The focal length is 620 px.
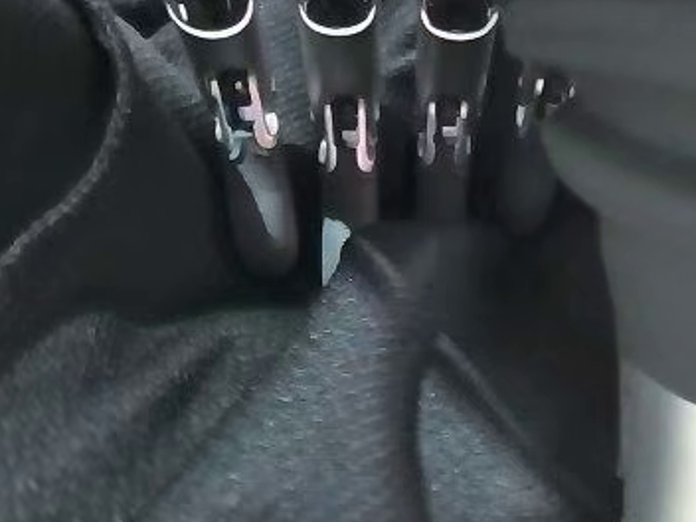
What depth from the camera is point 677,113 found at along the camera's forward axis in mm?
59

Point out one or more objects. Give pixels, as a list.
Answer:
- black fabric (36, 471)

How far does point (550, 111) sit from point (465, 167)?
1.19 inches

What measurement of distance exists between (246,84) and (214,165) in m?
0.01

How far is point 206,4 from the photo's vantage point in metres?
0.09

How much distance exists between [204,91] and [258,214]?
0.02m

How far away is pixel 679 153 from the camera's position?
0.06 meters

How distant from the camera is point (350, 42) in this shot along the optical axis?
3.83 inches

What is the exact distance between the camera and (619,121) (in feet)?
0.21

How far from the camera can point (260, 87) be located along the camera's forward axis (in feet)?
0.33

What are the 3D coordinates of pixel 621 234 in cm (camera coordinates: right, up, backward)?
(3.2, 0.3, -7.0)

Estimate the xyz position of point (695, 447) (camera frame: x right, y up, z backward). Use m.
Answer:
(0.039, -0.021, -0.065)

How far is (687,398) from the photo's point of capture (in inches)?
2.57

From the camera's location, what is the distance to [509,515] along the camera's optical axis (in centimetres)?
7.8
